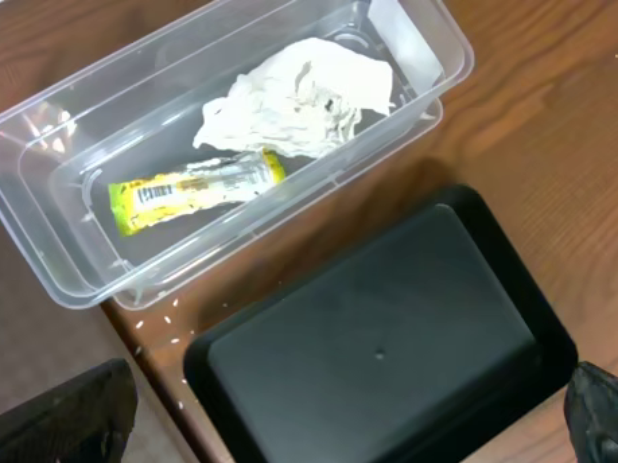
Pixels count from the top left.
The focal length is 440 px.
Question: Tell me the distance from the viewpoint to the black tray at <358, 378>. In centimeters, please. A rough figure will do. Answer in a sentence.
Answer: The black tray at <358, 378> is at a depth of 37 cm.

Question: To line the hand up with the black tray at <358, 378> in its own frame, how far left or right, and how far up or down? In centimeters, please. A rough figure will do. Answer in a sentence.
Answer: In the tool frame, pointing the fingers straight at the black tray at <358, 378> calls for a shift of 1 cm right and 19 cm down.

